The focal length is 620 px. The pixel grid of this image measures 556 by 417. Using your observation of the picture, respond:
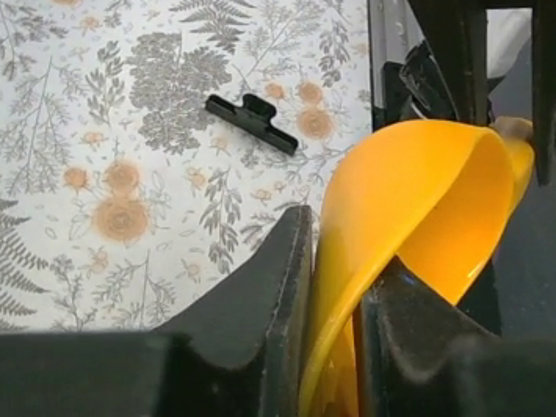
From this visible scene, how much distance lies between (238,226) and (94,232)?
0.123 metres

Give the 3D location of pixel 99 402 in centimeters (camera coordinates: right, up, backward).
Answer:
(-0.9, -1.0, -3.3)

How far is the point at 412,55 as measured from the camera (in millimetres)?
556

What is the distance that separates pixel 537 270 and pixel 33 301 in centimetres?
47.0

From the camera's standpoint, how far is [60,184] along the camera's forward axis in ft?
1.821

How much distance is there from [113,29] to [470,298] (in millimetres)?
456

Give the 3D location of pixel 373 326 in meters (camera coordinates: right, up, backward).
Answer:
(0.013, -0.016, -0.085)

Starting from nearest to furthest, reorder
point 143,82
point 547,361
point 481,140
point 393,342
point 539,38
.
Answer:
point 547,361
point 393,342
point 481,140
point 539,38
point 143,82

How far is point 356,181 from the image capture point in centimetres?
13.9

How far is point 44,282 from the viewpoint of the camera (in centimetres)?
51.2

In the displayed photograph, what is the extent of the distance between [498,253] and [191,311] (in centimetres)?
58.2

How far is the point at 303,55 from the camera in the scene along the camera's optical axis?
0.689 meters

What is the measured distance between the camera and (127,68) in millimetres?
629

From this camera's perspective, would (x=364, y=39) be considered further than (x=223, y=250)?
Yes

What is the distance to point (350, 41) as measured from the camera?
71.8 centimetres

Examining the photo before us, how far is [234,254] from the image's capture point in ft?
1.827

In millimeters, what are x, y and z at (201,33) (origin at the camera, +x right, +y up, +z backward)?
(-84, 192, -673)

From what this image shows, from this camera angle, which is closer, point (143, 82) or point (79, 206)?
point (79, 206)

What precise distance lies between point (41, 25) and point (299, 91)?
27.2cm

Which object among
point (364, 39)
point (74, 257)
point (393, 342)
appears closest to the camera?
point (393, 342)

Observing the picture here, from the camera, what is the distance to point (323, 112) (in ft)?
2.154

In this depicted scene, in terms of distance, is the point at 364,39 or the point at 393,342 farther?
the point at 364,39

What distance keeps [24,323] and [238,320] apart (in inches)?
18.04
